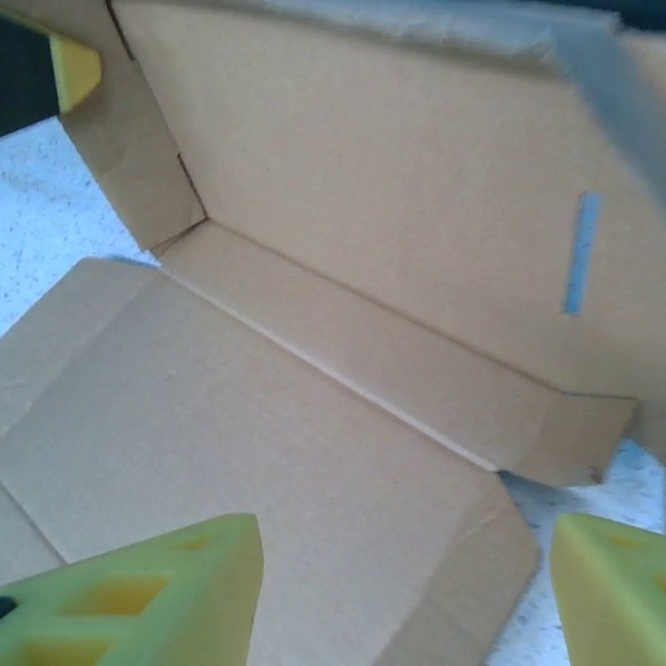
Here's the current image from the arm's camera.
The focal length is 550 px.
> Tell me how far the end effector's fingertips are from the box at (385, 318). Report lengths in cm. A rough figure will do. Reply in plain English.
It's 23 centimeters.
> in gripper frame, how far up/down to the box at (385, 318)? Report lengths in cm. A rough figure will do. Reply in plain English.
Move 6 centimeters down.
